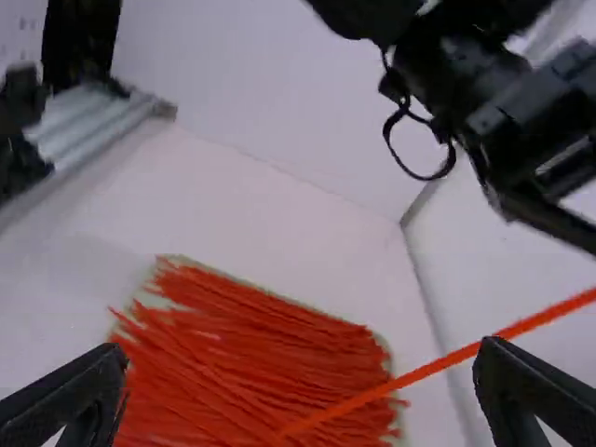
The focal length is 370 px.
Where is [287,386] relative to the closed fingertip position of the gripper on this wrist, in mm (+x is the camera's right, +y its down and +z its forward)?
(-15, 153, 334)

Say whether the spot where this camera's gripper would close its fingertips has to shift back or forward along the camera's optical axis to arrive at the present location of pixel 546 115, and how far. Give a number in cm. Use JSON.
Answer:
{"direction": "forward", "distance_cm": 7.6}

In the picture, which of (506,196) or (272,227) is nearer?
(506,196)

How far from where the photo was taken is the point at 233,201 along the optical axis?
2.283 ft

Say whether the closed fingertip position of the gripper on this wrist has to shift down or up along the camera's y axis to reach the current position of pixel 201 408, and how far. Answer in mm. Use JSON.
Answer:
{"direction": "down", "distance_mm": 150}

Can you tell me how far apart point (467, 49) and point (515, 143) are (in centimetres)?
7.1

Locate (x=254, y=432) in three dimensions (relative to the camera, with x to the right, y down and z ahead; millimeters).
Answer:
(-46, 211, 374)

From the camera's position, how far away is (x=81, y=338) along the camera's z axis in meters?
0.376

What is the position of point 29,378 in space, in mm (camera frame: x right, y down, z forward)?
(-245, 137, 328)

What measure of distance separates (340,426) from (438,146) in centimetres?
65.7

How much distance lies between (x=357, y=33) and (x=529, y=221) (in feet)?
0.481

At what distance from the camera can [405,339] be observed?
61.5 centimetres

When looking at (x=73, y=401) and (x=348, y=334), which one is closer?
(x=73, y=401)

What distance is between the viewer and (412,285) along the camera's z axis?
0.758 m

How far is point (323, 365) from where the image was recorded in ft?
1.574

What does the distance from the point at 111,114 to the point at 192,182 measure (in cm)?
19.3

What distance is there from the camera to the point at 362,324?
23.33 inches

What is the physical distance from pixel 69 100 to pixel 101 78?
10.8 cm

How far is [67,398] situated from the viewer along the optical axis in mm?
72

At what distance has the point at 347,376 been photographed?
481 millimetres

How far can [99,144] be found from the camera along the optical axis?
588mm

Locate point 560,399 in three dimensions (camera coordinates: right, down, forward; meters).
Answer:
(0.047, 0.031, 0.065)

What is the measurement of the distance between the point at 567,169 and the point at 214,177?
63.3 centimetres

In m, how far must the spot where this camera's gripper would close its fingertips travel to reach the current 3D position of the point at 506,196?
0.150

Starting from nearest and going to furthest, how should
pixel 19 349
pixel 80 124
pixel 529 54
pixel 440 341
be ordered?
pixel 19 349
pixel 80 124
pixel 440 341
pixel 529 54

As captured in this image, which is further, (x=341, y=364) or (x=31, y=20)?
(x=341, y=364)

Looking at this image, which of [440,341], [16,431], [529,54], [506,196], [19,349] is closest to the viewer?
[16,431]
